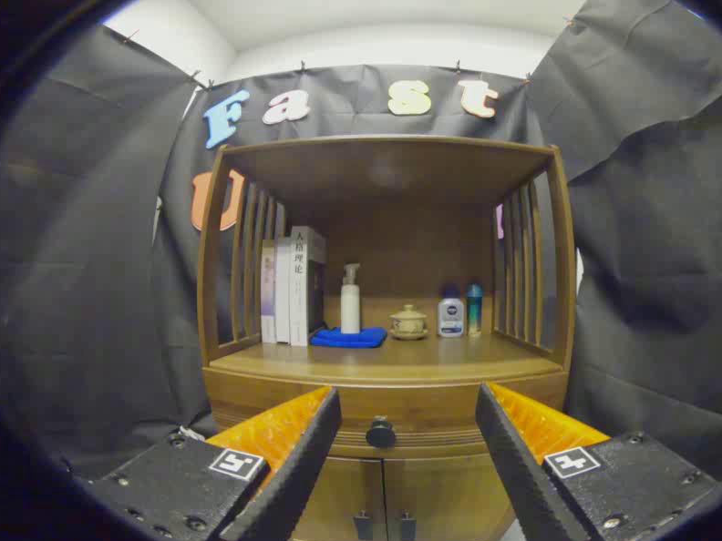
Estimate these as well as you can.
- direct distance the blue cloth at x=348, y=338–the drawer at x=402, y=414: 249 mm.
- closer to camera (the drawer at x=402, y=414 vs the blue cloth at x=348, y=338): The drawer.
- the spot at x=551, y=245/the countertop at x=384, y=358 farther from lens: The spot at x=551, y=245.
